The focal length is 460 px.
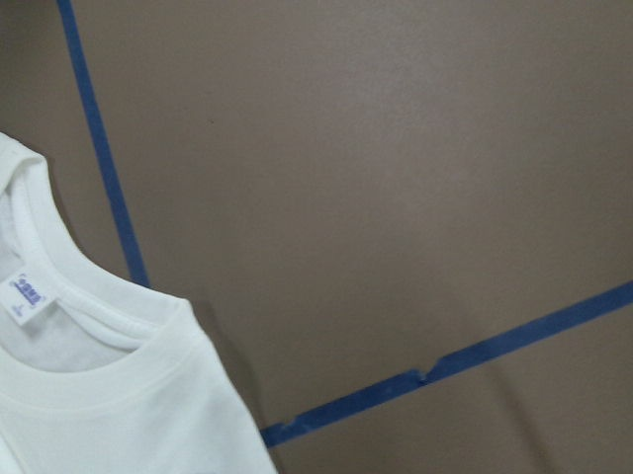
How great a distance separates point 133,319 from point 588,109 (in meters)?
0.283

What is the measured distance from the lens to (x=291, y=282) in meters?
0.256

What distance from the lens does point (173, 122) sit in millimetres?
295

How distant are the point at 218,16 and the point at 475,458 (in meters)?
0.307

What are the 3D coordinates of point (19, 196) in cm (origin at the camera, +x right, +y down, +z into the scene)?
(-19.6, -2.6, 30.0)

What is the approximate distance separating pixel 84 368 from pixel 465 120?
0.262 meters

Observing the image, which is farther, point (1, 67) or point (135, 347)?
point (1, 67)

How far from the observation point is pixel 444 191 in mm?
255

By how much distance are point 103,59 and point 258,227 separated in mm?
171

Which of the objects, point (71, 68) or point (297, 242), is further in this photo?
point (71, 68)

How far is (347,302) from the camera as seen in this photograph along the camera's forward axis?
0.814ft

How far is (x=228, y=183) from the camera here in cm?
27.8

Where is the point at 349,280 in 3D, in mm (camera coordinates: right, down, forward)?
(18, 25, 251)

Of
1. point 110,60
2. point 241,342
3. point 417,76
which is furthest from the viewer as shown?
point 110,60

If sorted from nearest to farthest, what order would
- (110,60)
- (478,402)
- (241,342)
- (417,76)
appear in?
(478,402) < (241,342) < (417,76) < (110,60)

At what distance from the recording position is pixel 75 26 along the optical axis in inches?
12.91

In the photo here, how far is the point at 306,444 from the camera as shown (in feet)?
0.766

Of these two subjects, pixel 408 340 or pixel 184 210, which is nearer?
pixel 408 340

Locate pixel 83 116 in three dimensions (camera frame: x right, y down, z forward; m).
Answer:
(-0.158, -0.081, 0.308)

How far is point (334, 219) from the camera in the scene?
26.1 centimetres

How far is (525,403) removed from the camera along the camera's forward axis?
222mm

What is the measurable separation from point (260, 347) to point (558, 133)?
202mm

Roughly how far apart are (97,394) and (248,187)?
14.6cm
